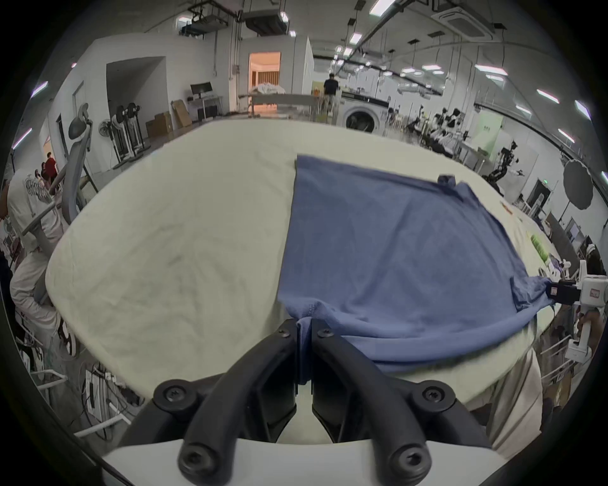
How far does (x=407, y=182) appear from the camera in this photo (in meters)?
0.41

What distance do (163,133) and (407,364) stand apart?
587.7 centimetres

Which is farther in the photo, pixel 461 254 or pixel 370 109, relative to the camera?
pixel 370 109

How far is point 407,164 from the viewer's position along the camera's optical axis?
541 mm

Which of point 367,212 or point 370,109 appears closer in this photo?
point 367,212

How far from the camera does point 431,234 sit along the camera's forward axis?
0.29 m

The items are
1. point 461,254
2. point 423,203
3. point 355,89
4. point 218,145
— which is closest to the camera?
point 461,254

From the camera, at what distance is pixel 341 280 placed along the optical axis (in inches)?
8.11

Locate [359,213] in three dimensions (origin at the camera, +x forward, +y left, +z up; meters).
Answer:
(0.296, -0.095, 0.051)

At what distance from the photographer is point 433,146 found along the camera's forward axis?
3.55m

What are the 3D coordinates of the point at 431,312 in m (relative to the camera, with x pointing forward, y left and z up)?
(0.146, -0.131, -0.072)

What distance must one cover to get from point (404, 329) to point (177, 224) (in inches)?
12.56

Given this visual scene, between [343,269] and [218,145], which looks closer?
[343,269]

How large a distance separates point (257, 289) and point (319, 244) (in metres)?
0.10

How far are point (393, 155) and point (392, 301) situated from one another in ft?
2.08

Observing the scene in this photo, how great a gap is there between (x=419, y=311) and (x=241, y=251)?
22.2 centimetres

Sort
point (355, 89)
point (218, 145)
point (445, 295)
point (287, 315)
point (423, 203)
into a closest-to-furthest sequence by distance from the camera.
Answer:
1. point (287, 315)
2. point (445, 295)
3. point (423, 203)
4. point (218, 145)
5. point (355, 89)

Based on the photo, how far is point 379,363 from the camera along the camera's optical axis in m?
0.11

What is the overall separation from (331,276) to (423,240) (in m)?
0.19

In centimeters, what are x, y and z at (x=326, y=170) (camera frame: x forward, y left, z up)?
(39.3, -5.2, 17.0)

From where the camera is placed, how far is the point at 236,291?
0.587ft

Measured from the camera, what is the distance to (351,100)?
1558 millimetres

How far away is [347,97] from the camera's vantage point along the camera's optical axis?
1.54 metres
